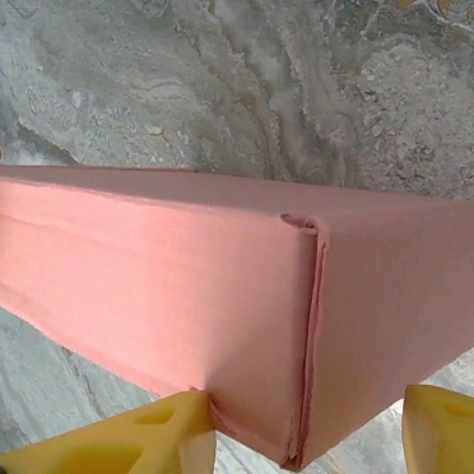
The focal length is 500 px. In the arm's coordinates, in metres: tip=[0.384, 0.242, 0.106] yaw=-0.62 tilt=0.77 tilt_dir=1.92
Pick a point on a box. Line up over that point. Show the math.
Box: pixel (214, 274)
Going straight down, the gripper lands at: (310, 411)
Error right in the image ≈ -0.010 m
Error up in the image ≈ 0.027 m
Image right, in the arm's axes = (cos(yaw), sin(yaw)) = (cos(-0.62), sin(-0.62)) = (0.814, -0.581)
Image up, in the arm's axes = (-sin(yaw), cos(yaw)) = (0.581, 0.814)
Move = error right × image right + error up × image up = -0.010 × (0.814, -0.581) + 0.027 × (0.581, 0.814) = (0.008, 0.028) m
Goal = tip + move = (0.384, 0.242) + (0.008, 0.028) = (0.392, 0.270) m
Distance to move = √(0.008² + 0.028²) = 0.029 m
Lined up before moving (within 0.02 m)? 0.029 ≥ 0.02, so no
